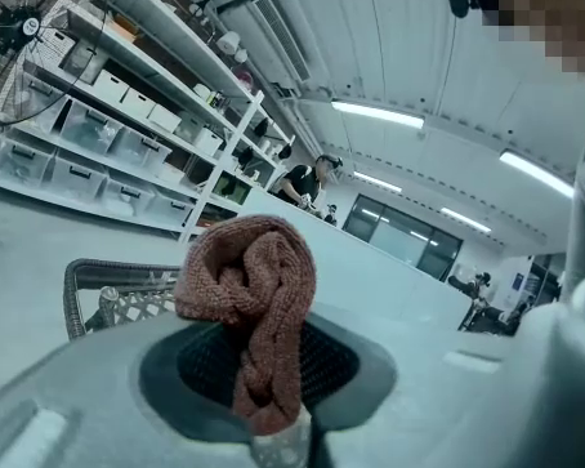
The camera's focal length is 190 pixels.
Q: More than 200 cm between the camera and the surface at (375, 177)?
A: Yes
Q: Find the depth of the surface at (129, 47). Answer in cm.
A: About 67.5 cm
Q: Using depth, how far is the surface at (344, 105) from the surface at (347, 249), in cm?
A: About 261.5 cm
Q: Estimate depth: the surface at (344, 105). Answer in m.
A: About 2.212 m
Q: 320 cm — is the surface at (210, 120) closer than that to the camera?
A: Yes
